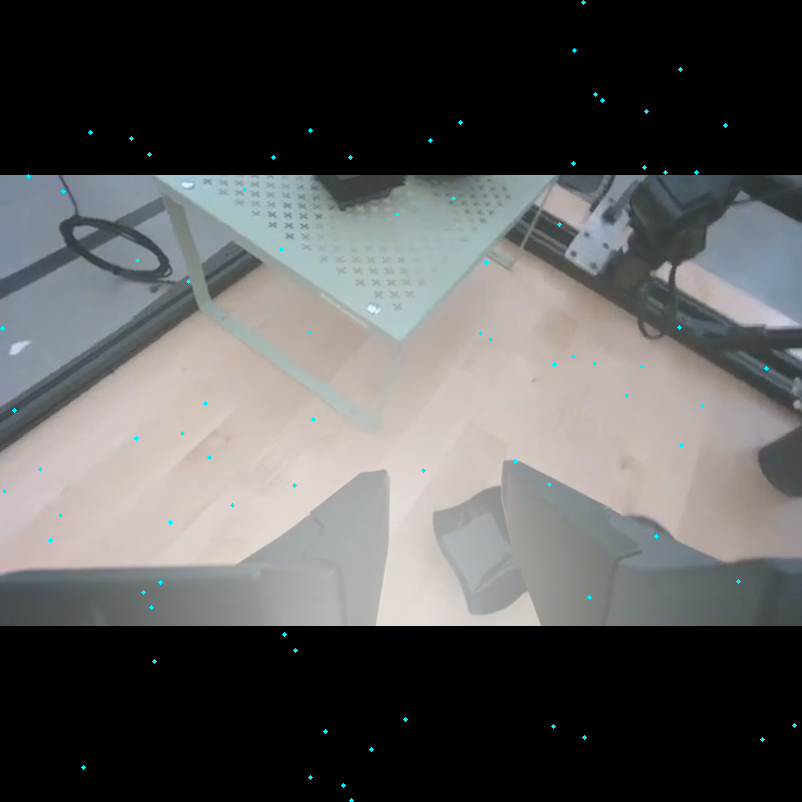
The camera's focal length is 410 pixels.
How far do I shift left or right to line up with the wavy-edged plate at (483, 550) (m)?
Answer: 0.058 to the right
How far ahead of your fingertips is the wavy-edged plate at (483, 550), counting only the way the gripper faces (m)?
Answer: 0.191
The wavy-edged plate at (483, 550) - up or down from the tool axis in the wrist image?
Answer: down
